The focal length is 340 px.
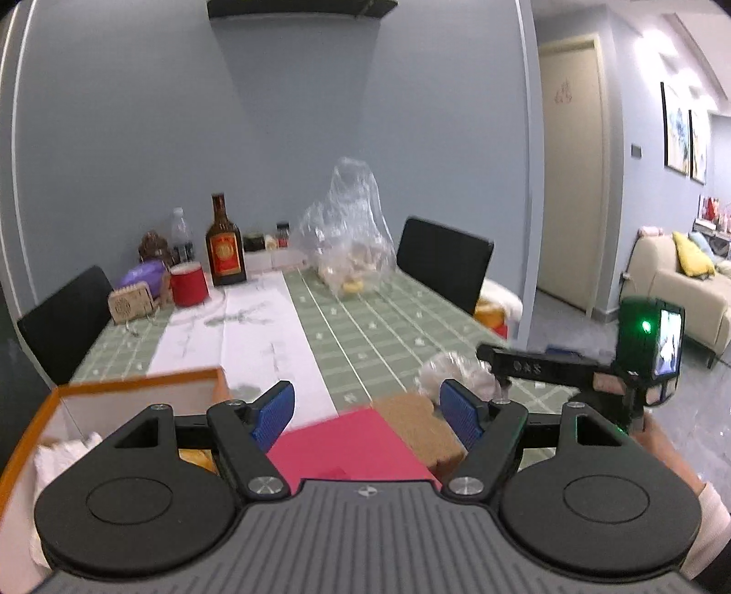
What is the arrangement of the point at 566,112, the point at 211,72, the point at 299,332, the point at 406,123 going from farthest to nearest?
the point at 566,112, the point at 406,123, the point at 211,72, the point at 299,332

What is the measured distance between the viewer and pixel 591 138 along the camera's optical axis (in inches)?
74.14

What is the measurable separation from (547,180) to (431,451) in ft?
9.19

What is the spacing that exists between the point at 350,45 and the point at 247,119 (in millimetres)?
425

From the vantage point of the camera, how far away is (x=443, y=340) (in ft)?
1.83

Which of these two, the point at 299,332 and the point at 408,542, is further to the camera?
the point at 299,332

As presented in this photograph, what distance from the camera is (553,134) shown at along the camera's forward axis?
7.255ft

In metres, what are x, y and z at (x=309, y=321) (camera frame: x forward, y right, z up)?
(0.651, -0.111, -0.034)

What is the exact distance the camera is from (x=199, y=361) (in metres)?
0.52

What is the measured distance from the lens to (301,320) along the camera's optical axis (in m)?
0.66

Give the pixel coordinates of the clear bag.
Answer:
(349,237)

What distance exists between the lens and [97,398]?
0.27 m

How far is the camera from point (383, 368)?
49.6 centimetres

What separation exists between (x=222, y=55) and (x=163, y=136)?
1.016 ft

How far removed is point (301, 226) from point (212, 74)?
0.60m

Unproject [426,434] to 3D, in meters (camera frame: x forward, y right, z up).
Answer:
(0.323, 0.059, -0.131)

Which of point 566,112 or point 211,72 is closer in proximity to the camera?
point 211,72

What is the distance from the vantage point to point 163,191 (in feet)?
2.82
